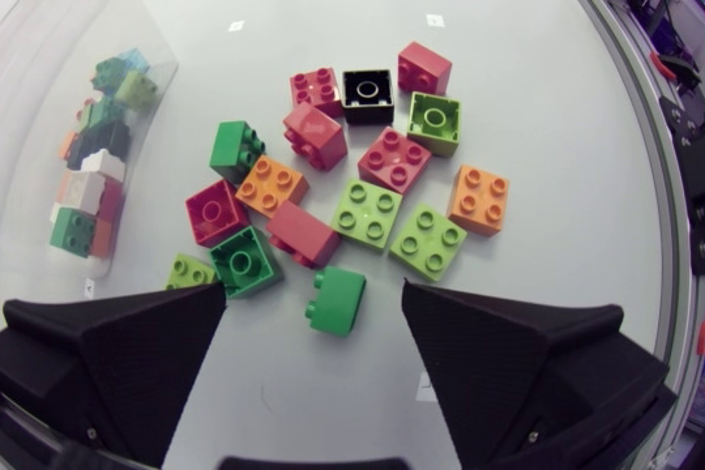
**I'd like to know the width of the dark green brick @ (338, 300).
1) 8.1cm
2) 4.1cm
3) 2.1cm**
3)

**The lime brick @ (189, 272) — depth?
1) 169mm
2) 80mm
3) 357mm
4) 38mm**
1)

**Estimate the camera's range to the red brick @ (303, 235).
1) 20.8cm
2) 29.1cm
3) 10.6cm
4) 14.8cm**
4)

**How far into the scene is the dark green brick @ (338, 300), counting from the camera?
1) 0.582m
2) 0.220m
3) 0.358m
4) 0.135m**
4)

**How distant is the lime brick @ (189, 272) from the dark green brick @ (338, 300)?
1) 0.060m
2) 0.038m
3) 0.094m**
3)

